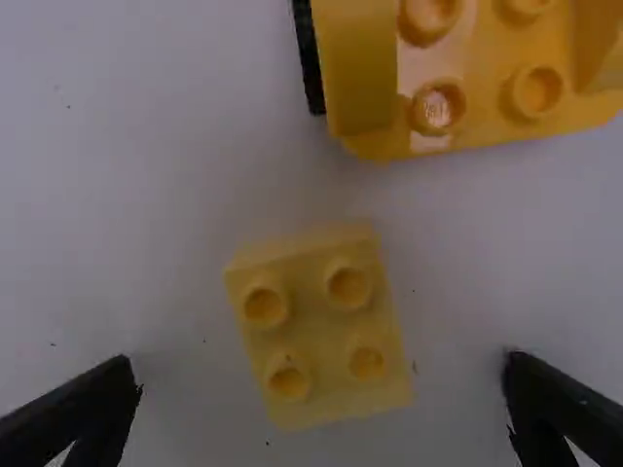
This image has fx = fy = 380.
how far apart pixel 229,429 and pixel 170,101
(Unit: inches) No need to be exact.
3
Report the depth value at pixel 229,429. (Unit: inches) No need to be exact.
4
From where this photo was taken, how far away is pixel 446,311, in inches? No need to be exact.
4
